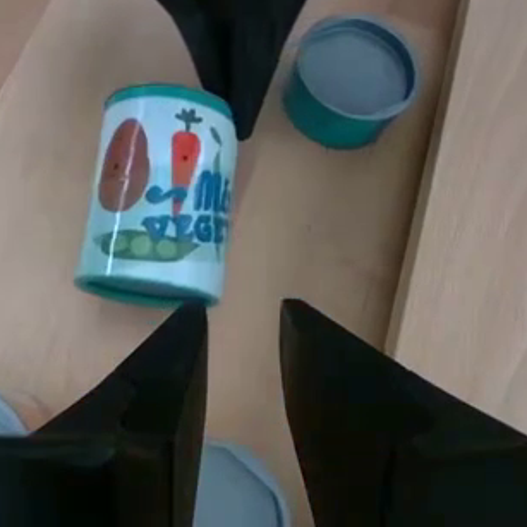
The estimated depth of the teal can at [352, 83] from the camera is 28.5 centimetres.
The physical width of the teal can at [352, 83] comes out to 7.3 centimetres.
